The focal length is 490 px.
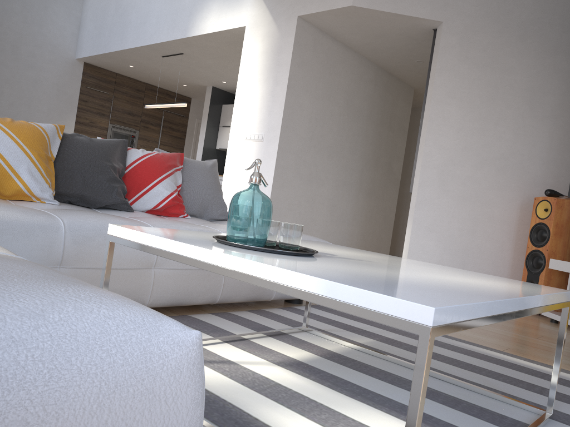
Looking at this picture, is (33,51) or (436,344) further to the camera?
(33,51)

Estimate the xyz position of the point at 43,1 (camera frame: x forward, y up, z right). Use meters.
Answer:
(7.62, 3.28, -3.73)

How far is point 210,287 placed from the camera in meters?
2.39

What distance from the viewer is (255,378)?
1.60 meters

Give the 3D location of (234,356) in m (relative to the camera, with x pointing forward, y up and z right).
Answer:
(1.81, -0.52, -0.18)

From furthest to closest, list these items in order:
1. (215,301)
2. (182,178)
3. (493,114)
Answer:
(493,114) → (182,178) → (215,301)

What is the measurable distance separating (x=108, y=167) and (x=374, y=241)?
14.7ft

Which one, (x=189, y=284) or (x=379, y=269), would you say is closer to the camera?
(x=379, y=269)

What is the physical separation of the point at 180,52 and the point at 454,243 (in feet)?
14.8

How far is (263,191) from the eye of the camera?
5.00m

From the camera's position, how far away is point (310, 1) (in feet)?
15.8

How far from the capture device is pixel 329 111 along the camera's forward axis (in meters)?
5.48

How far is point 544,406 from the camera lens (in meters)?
1.76

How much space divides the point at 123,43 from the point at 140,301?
19.6 feet

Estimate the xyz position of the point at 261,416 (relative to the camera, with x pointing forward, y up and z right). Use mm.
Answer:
(1324, -546, -63)

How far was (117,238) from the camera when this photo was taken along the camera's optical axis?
152 cm

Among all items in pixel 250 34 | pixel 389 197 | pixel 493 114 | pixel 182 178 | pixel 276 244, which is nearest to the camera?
pixel 276 244

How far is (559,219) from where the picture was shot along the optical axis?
4136 mm

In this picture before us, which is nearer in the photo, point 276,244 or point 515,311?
point 515,311

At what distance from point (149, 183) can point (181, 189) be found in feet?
0.99

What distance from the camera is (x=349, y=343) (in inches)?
85.8

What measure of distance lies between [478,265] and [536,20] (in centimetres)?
235

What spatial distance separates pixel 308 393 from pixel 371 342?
0.85 metres
